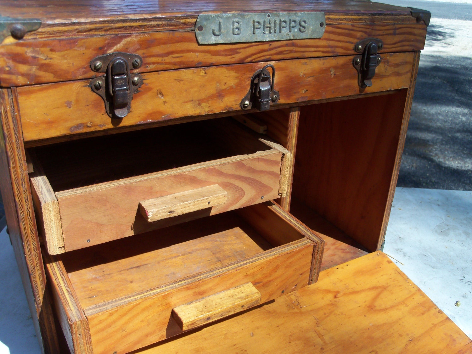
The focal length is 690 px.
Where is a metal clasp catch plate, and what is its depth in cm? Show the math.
Position in the image: (116, 81)
Opposite edges: (116, 117), (117, 52)
Span in pixels = √((117 - 116)² + (117 - 52)²) = 65 px
True span ≈ 6.0 cm
Distance from the camera = focal length × true span / span in pixels = 690 × 6.0 / 65 = 63.7 cm
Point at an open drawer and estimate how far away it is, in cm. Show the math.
Position in the image: (150, 180)
Opposite edges: (35, 201), (289, 155)
Span in pixels = √((289 - 35)² + (201 - 155)²) = 258 px
True span ≈ 27.7 cm
Distance from the camera = focal length × true span / span in pixels = 690 × 27.7 / 258 = 74.1 cm
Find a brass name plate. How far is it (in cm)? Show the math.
Position in the image: (258, 27)
Opposite edges: (195, 29), (324, 24)
Span in pixels = √((324 - 195)² + (29 - 24)²) = 129 px
True span ≈ 12.9 cm
Distance from the camera = focal length × true span / span in pixels = 690 × 12.9 / 129 = 69.0 cm
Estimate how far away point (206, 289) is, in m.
0.69
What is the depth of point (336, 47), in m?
0.75
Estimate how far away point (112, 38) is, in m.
0.62
